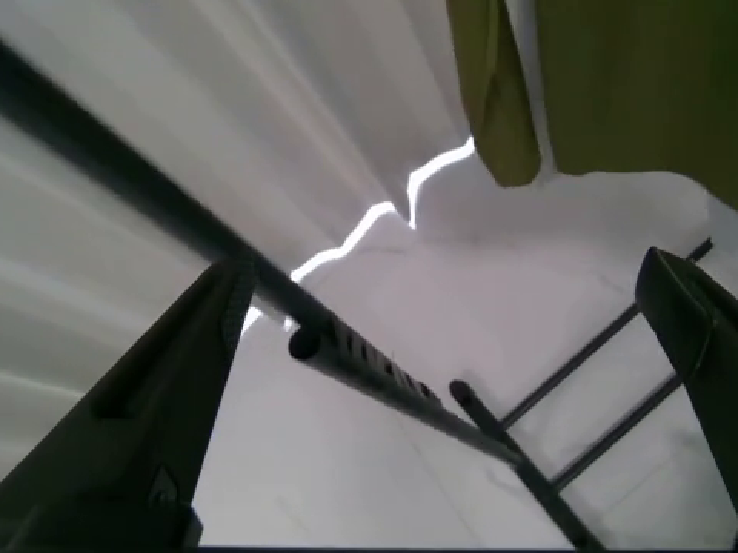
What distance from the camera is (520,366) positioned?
989mm

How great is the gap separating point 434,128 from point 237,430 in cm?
87.1

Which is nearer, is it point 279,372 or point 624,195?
point 624,195

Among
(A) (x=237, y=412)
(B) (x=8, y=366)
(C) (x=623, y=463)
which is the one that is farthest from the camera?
(A) (x=237, y=412)

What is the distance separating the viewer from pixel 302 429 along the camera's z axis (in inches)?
45.07

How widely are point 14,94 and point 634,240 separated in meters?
1.06

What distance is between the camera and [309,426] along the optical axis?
113.9cm

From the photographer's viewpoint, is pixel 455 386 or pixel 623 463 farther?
pixel 455 386

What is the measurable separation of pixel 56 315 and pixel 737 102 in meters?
1.15

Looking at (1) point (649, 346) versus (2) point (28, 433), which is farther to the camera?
(2) point (28, 433)

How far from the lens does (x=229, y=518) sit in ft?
3.69

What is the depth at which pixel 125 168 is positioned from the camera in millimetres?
215

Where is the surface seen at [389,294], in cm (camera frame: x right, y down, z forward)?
(5.3, 4.3, 120.4)

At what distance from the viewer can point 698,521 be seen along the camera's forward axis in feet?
2.46

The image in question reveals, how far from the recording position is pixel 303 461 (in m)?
1.11

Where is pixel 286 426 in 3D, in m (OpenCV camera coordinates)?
(-0.187, 0.347, 1.165)

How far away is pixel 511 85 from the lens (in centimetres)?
50.3

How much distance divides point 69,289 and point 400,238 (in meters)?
0.72

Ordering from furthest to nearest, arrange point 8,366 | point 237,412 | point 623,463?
point 237,412 → point 8,366 → point 623,463

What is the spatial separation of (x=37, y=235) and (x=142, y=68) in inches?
13.34

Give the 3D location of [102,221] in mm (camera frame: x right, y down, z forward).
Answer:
(-458, -94, 891)

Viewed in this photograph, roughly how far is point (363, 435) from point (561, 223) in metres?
0.64

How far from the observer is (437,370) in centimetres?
106.2
